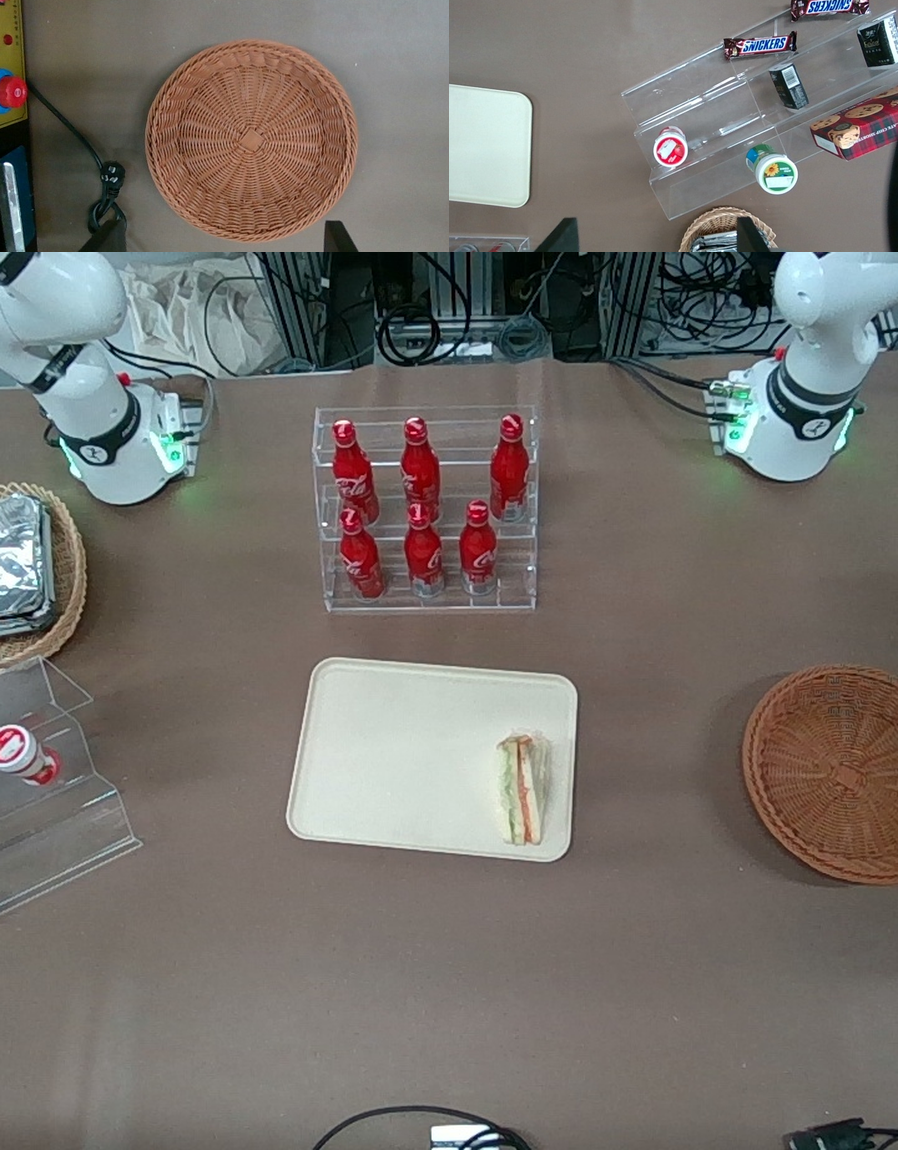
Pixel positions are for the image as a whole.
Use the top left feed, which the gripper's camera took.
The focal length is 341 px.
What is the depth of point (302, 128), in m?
0.507
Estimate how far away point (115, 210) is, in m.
0.542
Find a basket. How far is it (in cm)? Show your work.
Pixel: (250, 140)
Edges: (145, 140), (356, 140)
Span in pixels = 356 - 145 = 211 px
Physical span: about 29.2 cm
Distance = focal length * physical span / span in pixels = 341 * 29.2 / 211 = 47.2 cm
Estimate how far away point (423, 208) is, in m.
0.556
